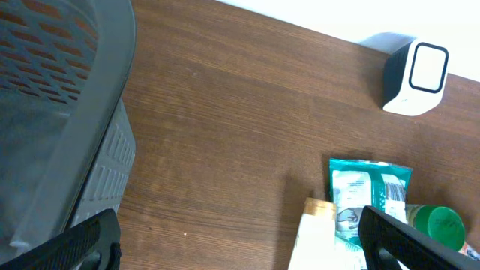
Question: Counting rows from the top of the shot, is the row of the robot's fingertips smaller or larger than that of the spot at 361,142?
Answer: larger

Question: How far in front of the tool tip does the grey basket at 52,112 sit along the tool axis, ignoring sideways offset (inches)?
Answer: 10.1 inches

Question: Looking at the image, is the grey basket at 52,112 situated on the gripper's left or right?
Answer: left

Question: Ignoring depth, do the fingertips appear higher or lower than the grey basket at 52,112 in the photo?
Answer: lower

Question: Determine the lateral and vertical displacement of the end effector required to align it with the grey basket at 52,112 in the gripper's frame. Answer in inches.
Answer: left: 10.7 inches and down: 2.0 inches

